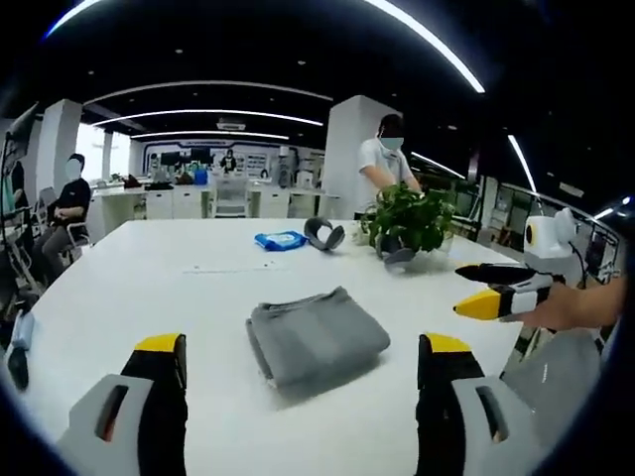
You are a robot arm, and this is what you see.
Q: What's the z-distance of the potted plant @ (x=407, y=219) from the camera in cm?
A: 69.1 centimeters
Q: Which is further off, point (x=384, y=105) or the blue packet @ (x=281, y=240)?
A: point (x=384, y=105)
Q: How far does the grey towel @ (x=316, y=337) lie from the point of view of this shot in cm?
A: 28.6 centimeters
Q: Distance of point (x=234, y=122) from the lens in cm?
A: 534.5 centimeters
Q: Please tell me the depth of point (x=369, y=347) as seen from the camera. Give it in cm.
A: 27.9 centimeters
